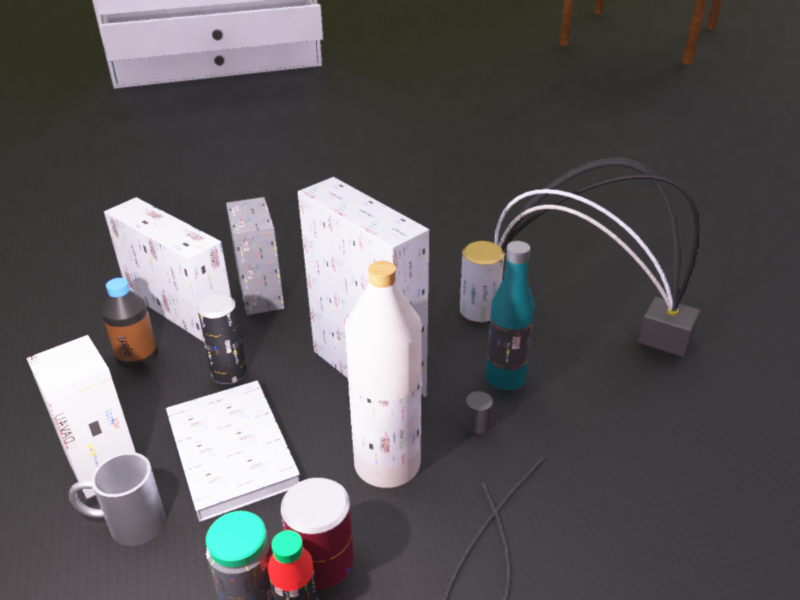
### Which one is closer up, the cylinder at (478, 412) or the can at (321, 527)? Answer in a sentence.
In the comparison between the cylinder at (478, 412) and the can at (321, 527), the closer to the camera is the can.

### Need depth of the bottle at (385, 381) from the camera. Answer in a sentence.
The distance between the camera and the bottle at (385, 381) comes out to 85.2 centimeters.

### What's the depth to the point at (371, 200)? Answer in a sentence.
The depth of the point at (371, 200) is 98.6 centimeters.

### Which sits further from the lens, the point at (344, 199) or the point at (313, 366)? Answer in a sentence.
Between the point at (313, 366) and the point at (344, 199), the greater distance from the camera belongs to the point at (313, 366).

### I want to know how far the point at (333, 196) is from the camera. Answer in a sentence.
The image puts the point at (333, 196) at a depth of 99.6 centimeters.

### Tell me the depth offset from the point at (660, 538) to the point at (200, 281). Answer in a sentence.
Measured from the camera, the point at (200, 281) sits behind the point at (660, 538) by 23.9 centimeters.

